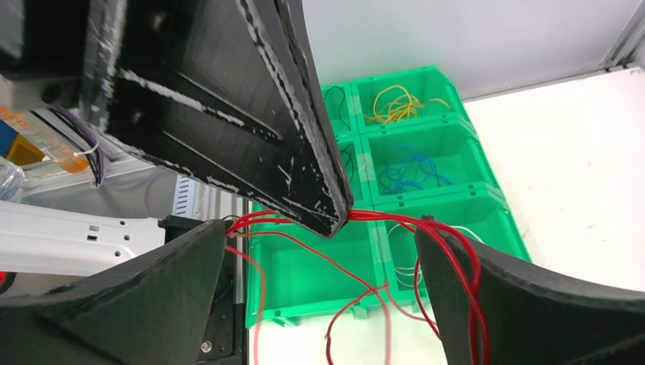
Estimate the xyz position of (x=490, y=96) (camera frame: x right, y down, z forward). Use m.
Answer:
(0.302, -0.161, 0.590)

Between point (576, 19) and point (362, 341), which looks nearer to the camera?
point (362, 341)

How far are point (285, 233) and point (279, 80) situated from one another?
368 mm

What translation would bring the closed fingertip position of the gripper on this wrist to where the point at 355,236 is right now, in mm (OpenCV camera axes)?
(48, 55, 320)

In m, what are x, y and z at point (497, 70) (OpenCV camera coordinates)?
(0.330, -0.219, 0.618)

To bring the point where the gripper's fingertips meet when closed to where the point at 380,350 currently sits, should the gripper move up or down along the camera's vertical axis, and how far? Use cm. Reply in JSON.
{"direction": "down", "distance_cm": 18.4}

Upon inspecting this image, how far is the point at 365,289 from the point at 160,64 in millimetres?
398

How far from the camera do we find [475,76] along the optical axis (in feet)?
2.04

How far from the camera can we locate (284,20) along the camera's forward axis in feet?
0.32

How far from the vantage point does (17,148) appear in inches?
31.98

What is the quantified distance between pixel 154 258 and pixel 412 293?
0.31 meters

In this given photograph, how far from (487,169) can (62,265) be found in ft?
1.68

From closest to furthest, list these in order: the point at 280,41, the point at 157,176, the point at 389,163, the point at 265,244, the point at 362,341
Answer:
the point at 280,41 < the point at 362,341 < the point at 265,244 < the point at 389,163 < the point at 157,176

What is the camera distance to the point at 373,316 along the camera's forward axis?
422 millimetres

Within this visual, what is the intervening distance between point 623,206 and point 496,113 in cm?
22.4

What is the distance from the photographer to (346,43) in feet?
1.77

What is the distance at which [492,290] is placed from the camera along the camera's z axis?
0.08 m

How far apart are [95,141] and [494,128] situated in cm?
73.3

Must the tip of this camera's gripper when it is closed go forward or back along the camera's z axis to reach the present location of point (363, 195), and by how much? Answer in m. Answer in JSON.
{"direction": "forward", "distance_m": 0.276}

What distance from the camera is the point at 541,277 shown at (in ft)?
0.26

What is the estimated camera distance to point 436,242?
122 mm

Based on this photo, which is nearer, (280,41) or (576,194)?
(280,41)

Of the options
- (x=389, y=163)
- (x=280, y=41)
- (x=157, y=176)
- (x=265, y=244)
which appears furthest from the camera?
(x=157, y=176)

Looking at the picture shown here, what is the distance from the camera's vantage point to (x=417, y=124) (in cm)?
47.5

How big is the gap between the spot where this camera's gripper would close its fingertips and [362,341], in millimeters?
318

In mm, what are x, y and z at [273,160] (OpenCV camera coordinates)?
(-16, -8, 106)
